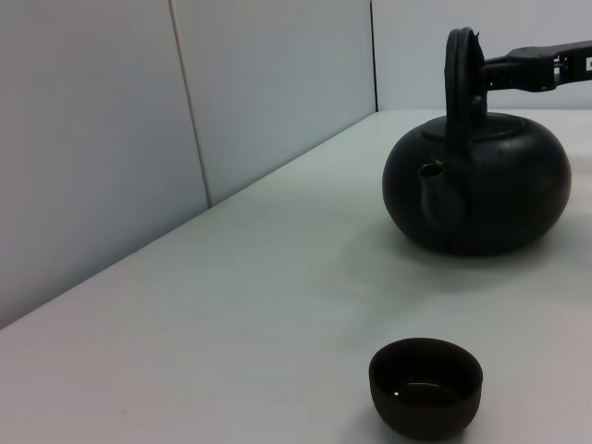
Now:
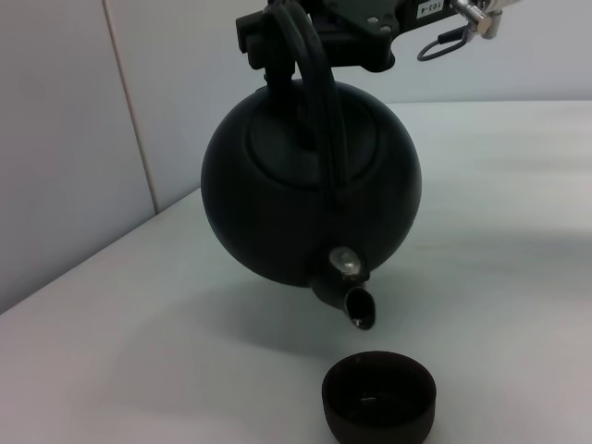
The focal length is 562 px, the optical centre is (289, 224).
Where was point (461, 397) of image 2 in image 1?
[507, 389]
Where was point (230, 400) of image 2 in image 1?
[278, 379]
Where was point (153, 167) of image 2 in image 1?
[208, 163]
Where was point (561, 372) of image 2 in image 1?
out of view
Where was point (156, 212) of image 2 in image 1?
[210, 205]
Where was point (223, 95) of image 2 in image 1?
[277, 96]
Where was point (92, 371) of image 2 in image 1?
[148, 347]
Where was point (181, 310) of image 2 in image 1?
[232, 296]
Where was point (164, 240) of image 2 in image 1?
[216, 231]
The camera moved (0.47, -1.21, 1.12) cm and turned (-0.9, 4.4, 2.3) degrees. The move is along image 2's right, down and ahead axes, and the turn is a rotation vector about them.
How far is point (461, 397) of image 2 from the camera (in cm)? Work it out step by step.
Same point in image 1: (507, 389)
Lens distortion: small
Corrected for the turn = (507, 389) rotated by (0.9, -4.4, -2.3) degrees = (464, 367)
Shift in y = 367 − 397 = -30 px
Pixels from centre = 367 − 224 = 143 px
Depth = (focal length × move down − pixels from centre × move ahead) / shift = (562 × (-1.21) − 143 × 1.12) / (-30) = (-680.02 − 160.16) / (-30) = -840.18 / (-30) = 28.0 cm
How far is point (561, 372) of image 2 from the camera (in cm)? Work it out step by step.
Same point in image 1: out of view, so can't triangulate
Depth by eye ≈ 28.7 cm
